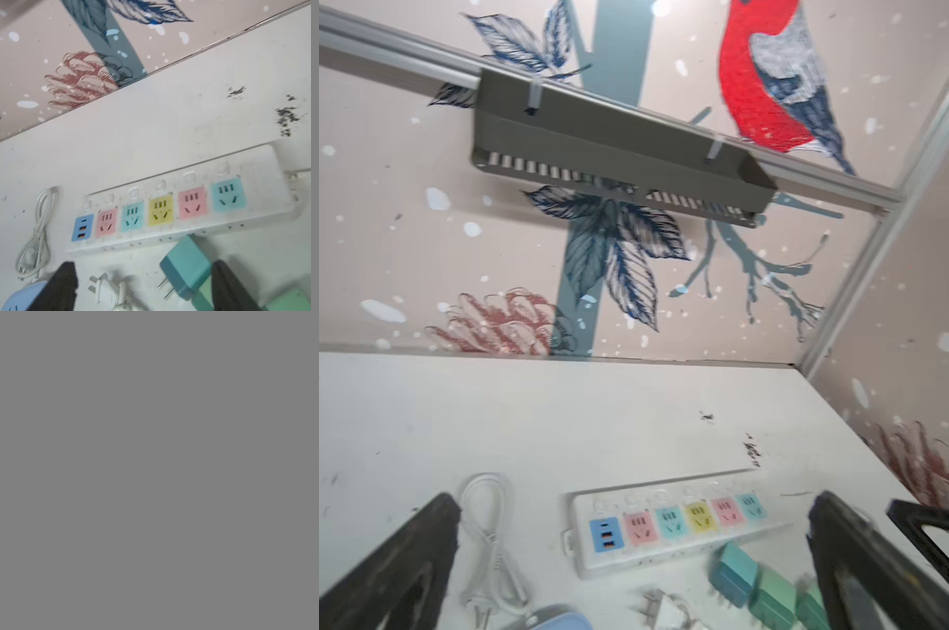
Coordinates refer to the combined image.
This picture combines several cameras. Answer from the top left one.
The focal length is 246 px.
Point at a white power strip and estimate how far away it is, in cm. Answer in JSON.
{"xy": [172, 208], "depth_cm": 30.0}
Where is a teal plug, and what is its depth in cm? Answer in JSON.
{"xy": [184, 272], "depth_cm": 25.5}
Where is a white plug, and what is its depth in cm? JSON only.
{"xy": [102, 288], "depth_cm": 29.2}
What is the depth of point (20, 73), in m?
0.644
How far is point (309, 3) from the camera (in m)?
0.457
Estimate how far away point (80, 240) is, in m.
0.346
